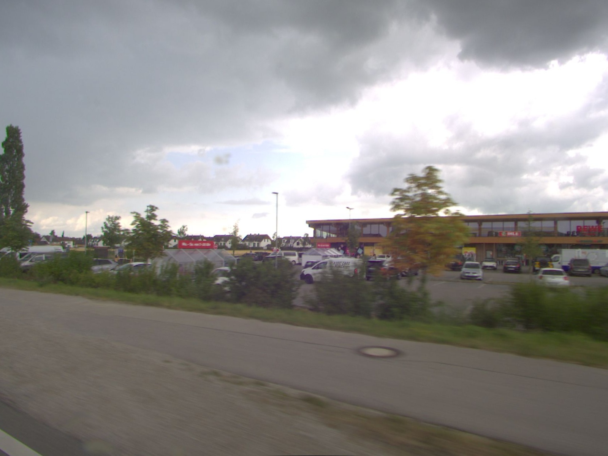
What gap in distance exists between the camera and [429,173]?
41.1ft

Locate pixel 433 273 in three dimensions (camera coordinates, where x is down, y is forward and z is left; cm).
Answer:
(127, 1064, -374)

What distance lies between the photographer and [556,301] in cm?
846

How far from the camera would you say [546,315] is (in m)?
8.69

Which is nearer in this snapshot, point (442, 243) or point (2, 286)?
point (442, 243)

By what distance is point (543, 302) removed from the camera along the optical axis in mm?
8797

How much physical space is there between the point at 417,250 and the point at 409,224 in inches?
42.1

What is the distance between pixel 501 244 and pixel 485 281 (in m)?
33.5

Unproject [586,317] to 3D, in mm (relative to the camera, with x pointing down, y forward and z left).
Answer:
(1928, 8154, -6322)

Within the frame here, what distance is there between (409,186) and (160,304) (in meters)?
8.56

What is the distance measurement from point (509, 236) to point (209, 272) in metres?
53.6

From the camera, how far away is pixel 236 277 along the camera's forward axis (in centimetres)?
1330

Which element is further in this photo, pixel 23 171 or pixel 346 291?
pixel 23 171

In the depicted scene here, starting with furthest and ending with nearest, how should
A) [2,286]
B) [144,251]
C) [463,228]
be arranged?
1. [144,251]
2. [2,286]
3. [463,228]

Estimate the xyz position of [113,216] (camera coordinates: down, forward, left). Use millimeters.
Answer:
(-1737, 62173, 31247)

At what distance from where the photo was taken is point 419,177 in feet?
40.8

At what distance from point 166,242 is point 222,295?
7479mm

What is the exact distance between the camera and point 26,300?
1111 cm

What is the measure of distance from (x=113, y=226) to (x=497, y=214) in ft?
213

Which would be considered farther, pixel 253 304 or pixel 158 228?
pixel 158 228

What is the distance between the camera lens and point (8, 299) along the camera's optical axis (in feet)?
37.1

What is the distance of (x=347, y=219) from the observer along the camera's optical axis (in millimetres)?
78302

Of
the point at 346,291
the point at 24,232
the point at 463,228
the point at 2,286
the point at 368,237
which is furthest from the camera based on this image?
the point at 368,237
